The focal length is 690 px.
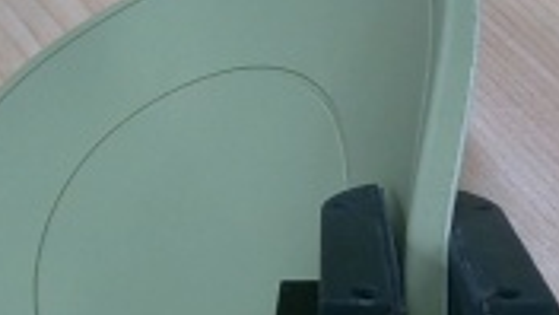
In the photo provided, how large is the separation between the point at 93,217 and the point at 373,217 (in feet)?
0.309

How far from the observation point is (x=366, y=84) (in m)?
0.136

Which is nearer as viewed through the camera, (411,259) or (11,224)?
(411,259)

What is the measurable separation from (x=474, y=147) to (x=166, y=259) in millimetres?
77

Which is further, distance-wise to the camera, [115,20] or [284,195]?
[115,20]

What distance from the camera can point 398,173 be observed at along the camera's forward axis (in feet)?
0.366

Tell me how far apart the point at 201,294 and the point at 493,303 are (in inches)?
3.25

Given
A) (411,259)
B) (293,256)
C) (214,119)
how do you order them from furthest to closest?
(214,119) → (293,256) → (411,259)

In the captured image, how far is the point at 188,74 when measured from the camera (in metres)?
0.173

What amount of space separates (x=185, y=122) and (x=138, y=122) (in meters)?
0.013

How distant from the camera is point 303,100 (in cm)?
15.2

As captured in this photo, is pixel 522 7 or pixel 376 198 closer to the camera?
pixel 376 198

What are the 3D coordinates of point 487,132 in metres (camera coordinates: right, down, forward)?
(0.051, -0.006, 0.165)

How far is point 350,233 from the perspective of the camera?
89mm

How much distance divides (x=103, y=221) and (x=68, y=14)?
82 millimetres

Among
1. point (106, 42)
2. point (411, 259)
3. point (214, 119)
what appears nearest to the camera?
point (411, 259)

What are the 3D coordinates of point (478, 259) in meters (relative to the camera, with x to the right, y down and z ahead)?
(0.024, 0.013, 0.083)

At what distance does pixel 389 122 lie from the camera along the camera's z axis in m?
0.124

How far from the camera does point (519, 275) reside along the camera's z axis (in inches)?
3.05

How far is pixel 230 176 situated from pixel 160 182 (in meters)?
0.019

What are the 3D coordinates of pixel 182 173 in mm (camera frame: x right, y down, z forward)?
(-22, 4, 164)

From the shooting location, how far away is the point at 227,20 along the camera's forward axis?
0.173 metres

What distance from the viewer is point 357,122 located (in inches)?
5.30
